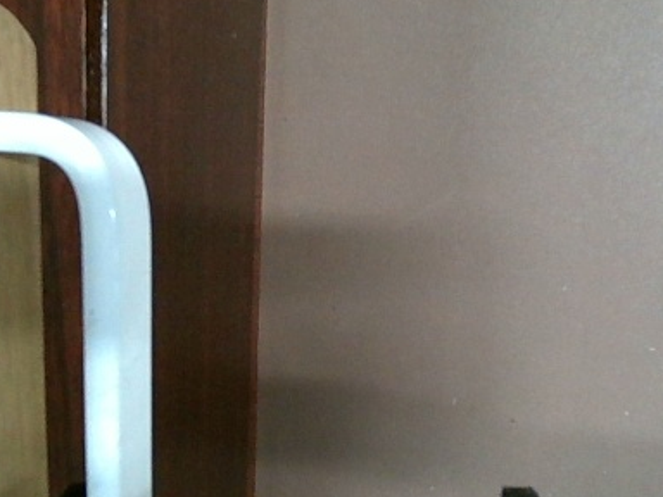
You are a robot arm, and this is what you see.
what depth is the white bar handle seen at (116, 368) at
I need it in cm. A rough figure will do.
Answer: Roughly 12 cm
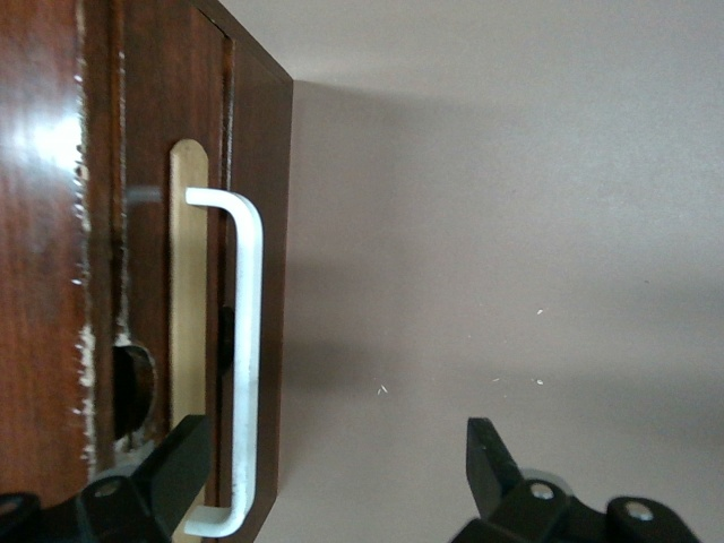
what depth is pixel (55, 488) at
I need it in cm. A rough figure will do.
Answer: Roughly 15 cm
